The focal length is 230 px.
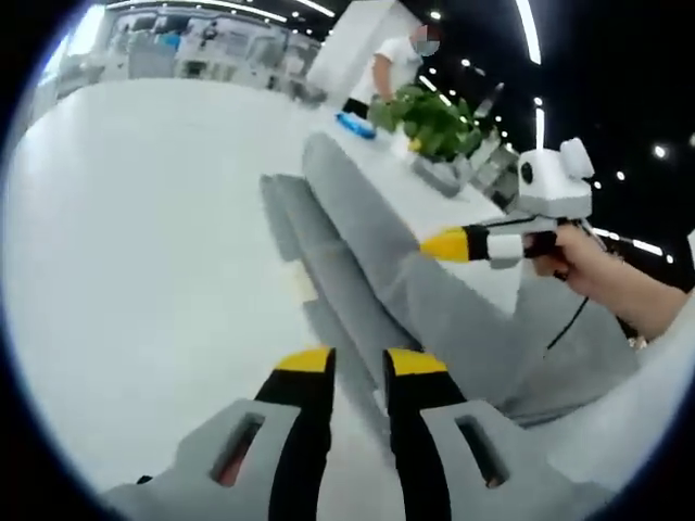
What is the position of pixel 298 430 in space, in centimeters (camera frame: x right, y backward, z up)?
(-1.7, -5.4, -5.2)

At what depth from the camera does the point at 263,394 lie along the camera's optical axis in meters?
0.068

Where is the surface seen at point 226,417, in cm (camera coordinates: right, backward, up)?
(-4.1, -5.2, -5.0)

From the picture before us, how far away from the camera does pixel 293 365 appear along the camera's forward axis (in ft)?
0.288

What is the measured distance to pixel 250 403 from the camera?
6.1 cm

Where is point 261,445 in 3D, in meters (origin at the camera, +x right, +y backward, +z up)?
(-0.026, -0.044, -0.052)

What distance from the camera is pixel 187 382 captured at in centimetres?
9.0

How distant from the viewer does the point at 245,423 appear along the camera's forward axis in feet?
0.174

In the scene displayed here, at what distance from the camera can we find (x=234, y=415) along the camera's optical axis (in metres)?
0.054

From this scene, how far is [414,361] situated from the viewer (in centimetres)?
8.5

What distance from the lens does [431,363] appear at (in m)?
0.084

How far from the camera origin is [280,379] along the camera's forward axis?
0.078m
